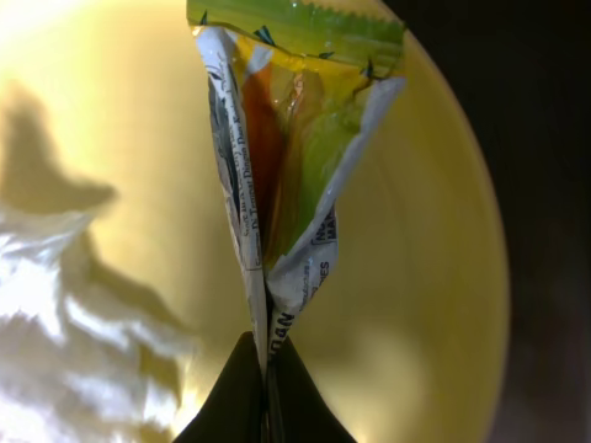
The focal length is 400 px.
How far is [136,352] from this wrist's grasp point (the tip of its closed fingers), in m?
0.03

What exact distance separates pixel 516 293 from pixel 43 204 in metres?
0.13

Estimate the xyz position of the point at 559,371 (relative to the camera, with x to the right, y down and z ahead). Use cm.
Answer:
(6.8, 3.9, 11.0)

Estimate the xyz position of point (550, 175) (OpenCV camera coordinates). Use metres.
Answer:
(0.065, -0.012, 0.109)

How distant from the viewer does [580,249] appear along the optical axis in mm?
109

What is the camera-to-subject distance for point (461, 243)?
0.11 metres

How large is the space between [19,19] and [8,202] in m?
0.05

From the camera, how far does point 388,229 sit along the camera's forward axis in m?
0.11

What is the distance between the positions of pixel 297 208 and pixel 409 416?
0.07 m

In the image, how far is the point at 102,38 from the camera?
105 mm

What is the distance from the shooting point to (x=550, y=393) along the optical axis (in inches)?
4.36

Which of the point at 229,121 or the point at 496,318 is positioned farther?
the point at 496,318

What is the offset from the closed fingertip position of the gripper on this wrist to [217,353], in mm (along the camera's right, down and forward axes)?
(-11, 0, 8)

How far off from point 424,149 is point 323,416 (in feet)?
0.24

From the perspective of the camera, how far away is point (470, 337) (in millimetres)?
108

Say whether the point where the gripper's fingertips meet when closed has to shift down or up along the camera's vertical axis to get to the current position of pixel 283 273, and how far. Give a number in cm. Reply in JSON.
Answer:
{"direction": "up", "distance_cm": 2.3}

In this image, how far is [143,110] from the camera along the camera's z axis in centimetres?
10.5

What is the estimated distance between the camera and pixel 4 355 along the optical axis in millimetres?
101

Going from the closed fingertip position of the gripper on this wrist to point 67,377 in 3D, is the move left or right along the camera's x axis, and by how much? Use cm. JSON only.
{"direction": "left", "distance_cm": 5.2}

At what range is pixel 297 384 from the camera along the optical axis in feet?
0.24

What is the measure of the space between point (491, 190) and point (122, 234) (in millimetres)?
97

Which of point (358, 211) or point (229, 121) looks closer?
point (229, 121)

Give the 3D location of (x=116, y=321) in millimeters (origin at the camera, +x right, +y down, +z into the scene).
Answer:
(-47, 27, 101)

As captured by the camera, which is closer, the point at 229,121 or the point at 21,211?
the point at 229,121
